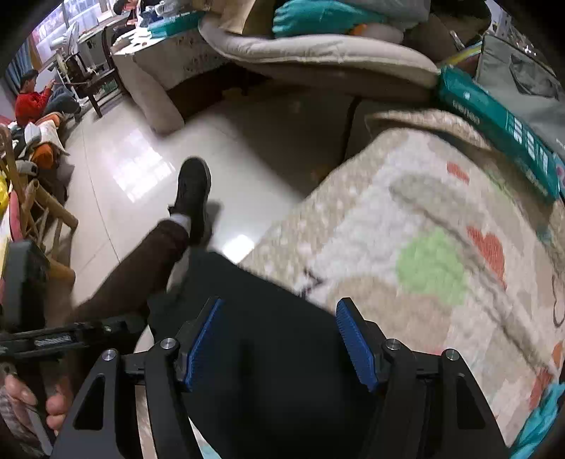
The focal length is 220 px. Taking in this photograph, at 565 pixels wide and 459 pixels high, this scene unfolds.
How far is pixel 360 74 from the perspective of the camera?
0.263m

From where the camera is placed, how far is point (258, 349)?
0.148m

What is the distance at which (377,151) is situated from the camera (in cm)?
26.0

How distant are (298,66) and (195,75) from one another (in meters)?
0.671

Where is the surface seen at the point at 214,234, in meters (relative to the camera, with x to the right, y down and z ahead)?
(-0.184, -0.026, 0.599)

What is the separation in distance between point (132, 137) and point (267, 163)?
0.763 metres

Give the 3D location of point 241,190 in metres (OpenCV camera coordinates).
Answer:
(-0.120, -0.164, 0.654)

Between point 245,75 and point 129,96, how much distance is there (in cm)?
108.6

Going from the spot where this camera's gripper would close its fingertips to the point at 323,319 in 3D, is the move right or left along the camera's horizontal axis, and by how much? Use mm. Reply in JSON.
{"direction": "right", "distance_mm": 33}

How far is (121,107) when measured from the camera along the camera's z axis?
3.302 feet

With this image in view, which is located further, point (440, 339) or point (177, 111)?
point (177, 111)

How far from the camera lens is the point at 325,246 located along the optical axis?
0.202 m

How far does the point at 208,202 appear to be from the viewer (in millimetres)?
641

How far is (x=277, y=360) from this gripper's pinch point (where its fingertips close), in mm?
49

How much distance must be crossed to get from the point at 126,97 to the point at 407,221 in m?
1.921

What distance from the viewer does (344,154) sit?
1.827 ft

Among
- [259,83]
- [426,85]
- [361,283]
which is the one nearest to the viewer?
[361,283]

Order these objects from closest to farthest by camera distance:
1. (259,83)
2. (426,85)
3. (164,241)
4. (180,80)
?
(426,85) < (164,241) < (180,80) < (259,83)

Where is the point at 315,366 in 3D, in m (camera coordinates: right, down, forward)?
(0.026, 0.088, 0.136)

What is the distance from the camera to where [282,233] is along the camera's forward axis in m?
0.237

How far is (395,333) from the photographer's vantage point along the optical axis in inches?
6.13

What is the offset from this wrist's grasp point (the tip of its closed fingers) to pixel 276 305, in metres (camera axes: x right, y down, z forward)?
(-0.004, 0.014, 0.042)

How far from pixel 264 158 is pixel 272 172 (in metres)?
0.073

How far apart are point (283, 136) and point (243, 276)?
27.91 inches

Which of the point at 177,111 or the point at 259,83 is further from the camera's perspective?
the point at 259,83

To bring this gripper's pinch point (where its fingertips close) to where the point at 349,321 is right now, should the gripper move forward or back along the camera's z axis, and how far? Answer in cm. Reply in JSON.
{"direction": "back", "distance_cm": 3.2}

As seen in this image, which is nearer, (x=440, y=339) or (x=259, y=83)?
(x=440, y=339)
